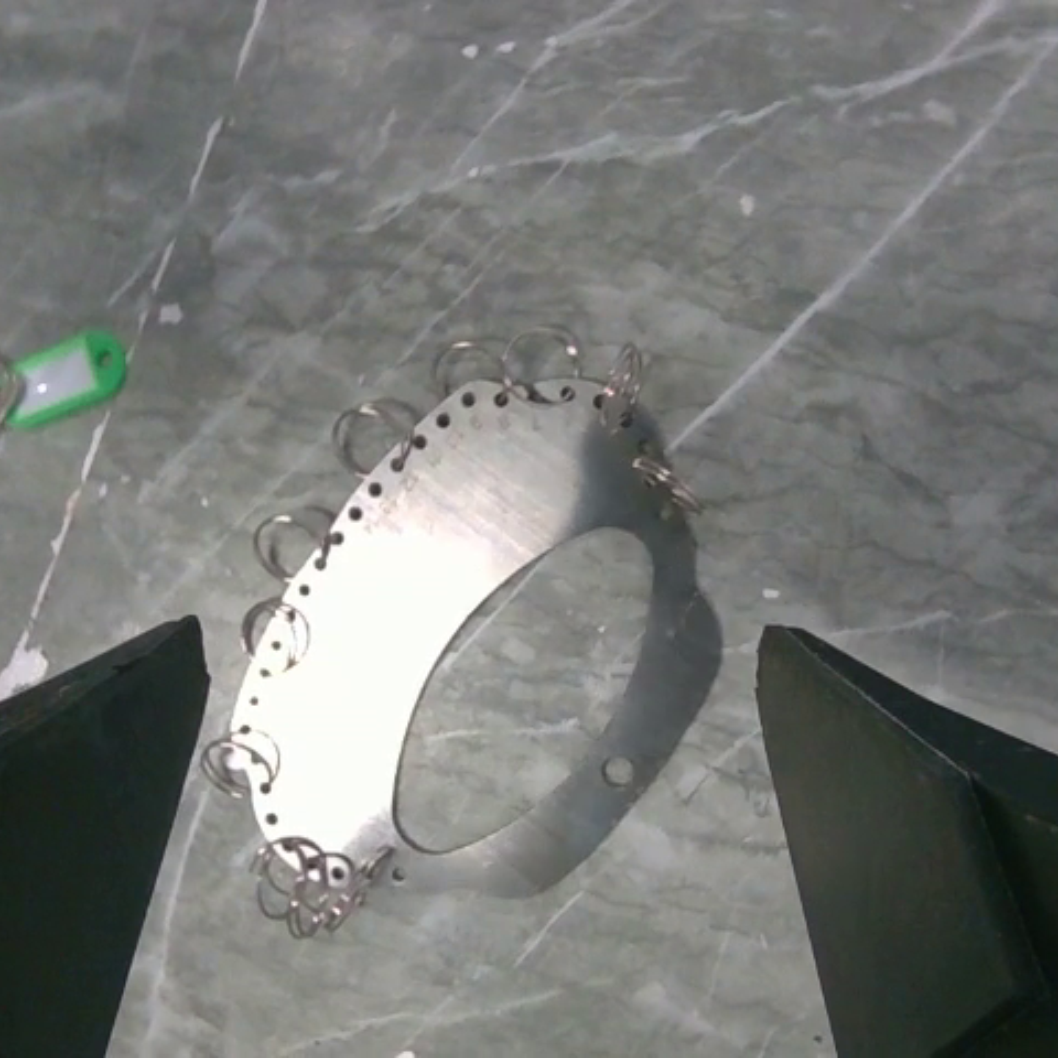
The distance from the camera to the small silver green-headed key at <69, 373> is 30.5 centimeters.
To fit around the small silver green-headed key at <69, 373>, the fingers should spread 2.3 centimeters.
